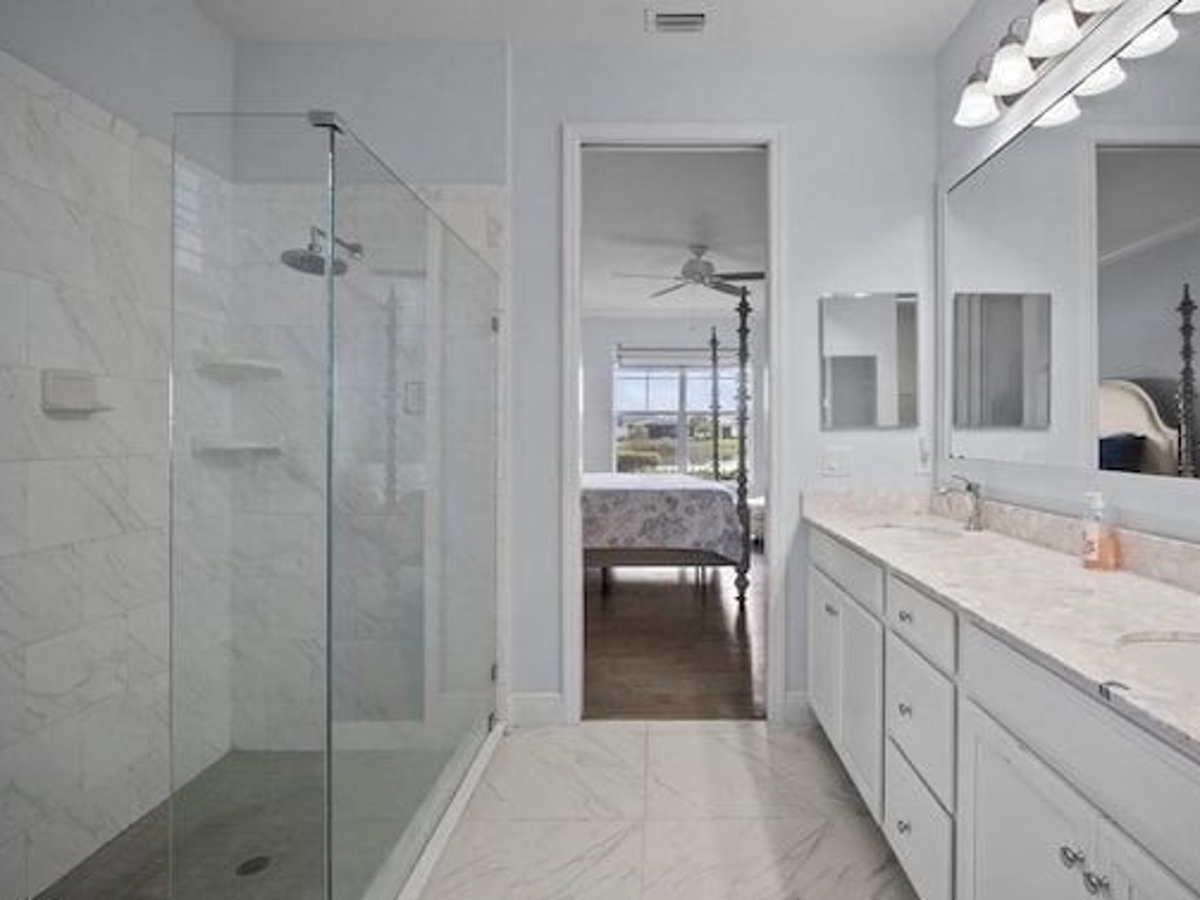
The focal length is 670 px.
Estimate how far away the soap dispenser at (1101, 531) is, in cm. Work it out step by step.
Edge pixels: (1101, 491), (1101, 570)
Actual size: about 18.5 cm
Apparent size = 570 - 491 = 79 px
Depth = focal length * actual size / apparent size = 670 * 18.5 / 79 = 156.9 cm
